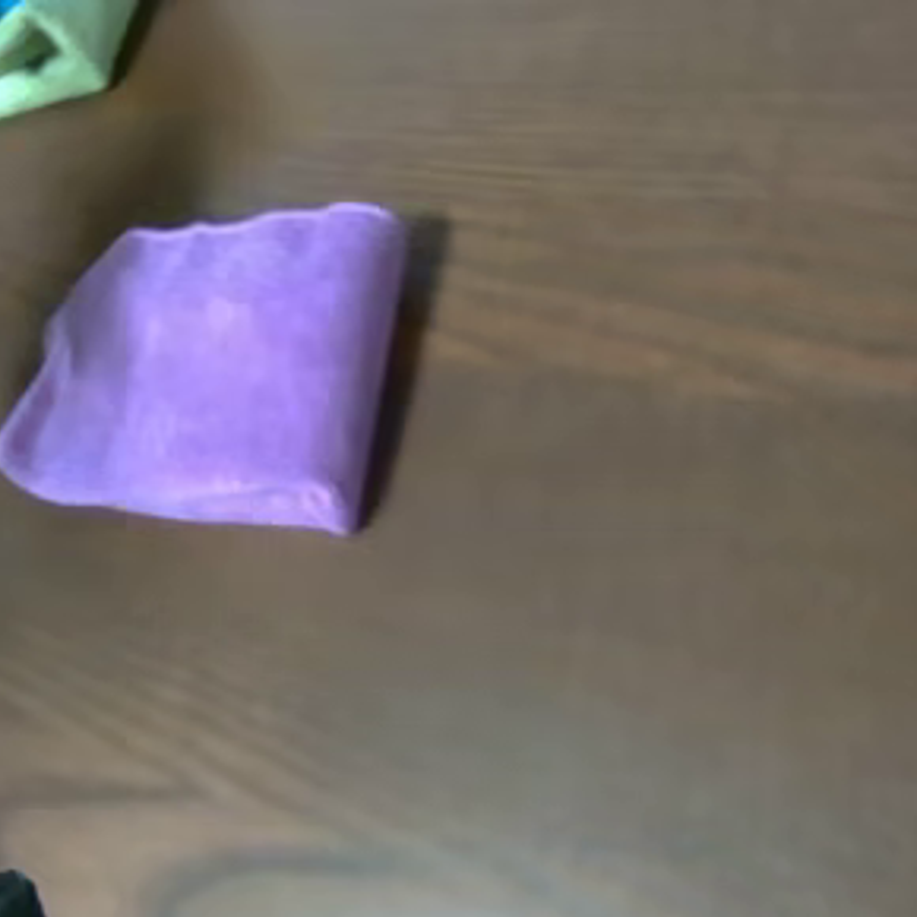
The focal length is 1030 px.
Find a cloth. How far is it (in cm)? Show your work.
Position in the image: (197, 409)
Endpoints: (176, 516), (217, 225)
Apparent size = √((217 − 176)² + (516 − 225)²) = 294 px
Actual size ≈ 11.9 cm
Distance = focal length × actual size / apparent size = 1030 × 11.9 / 294 = 41.7 cm
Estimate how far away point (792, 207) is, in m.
0.361
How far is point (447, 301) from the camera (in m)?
0.403
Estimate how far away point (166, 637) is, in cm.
39.5
